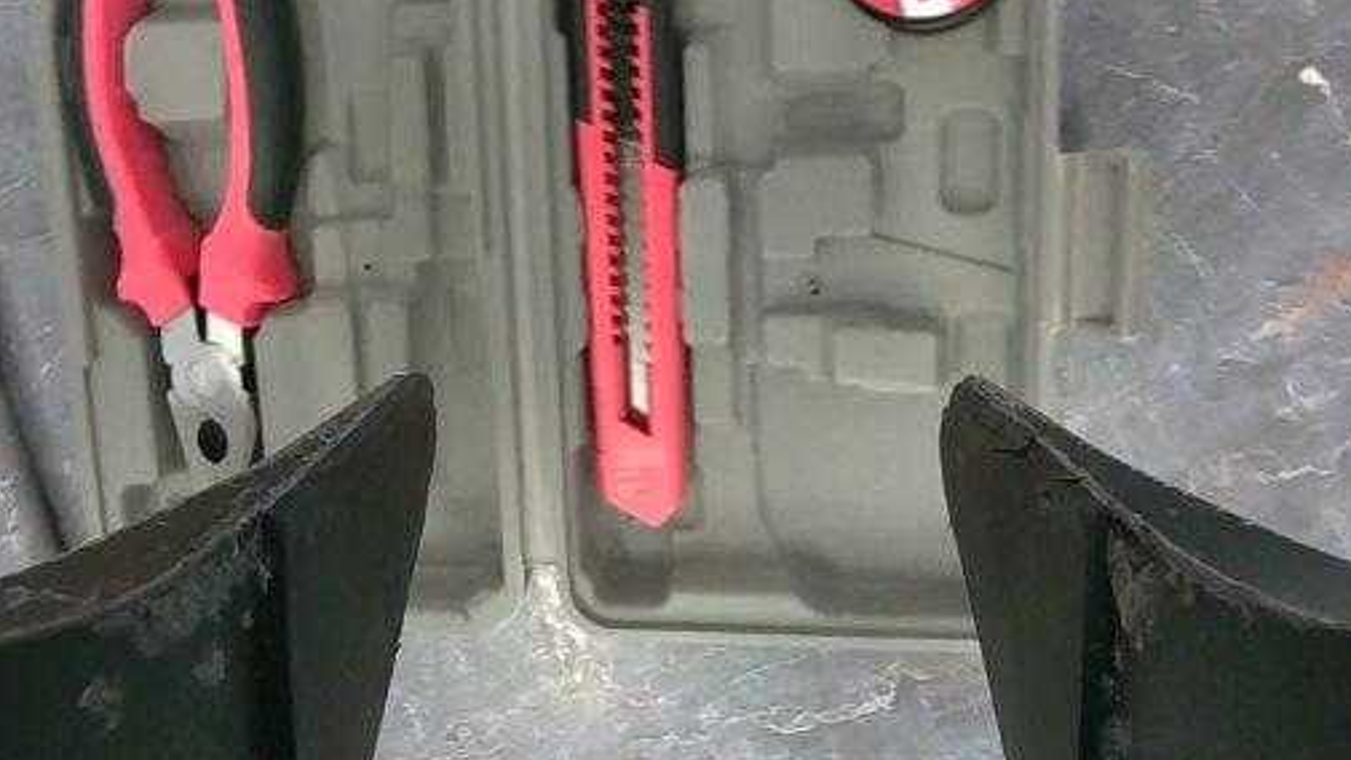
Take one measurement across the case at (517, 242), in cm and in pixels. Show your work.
Physical size ≈ 26.5 cm
Opposite edges: (61, 274), (1145, 200)
Apparent size = sqrt((1145 - 61)^2 + (274 - 200)^2) = 1087 px
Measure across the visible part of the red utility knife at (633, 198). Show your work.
Physical size ≈ 2.3 cm
Opposite edges: (585, 202), (678, 195)
Apparent size = sqrt((678 - 585)^2 + (202 - 195)^2) = 93 px
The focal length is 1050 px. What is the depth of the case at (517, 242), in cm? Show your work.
Distance from the camera = focal length * physical size / apparent size = 1050 * 26.5 / 1087 = 25.6 cm
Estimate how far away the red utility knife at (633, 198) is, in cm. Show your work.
Distance from the camera = focal length * physical size / apparent size = 1050 * 2.3 / 93 = 26.0 cm
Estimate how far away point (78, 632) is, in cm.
6.6
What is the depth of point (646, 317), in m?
0.26
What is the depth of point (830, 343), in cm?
25.6
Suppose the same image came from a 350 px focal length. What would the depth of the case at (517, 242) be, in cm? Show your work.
Distance from the camera = focal length * physical size / apparent size = 350 * 26.5 / 1087 = 8.5 cm
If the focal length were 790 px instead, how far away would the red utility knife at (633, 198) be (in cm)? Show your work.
Distance from the camera = focal length * physical size / apparent size = 790 * 2.3 / 93 = 19.5 cm
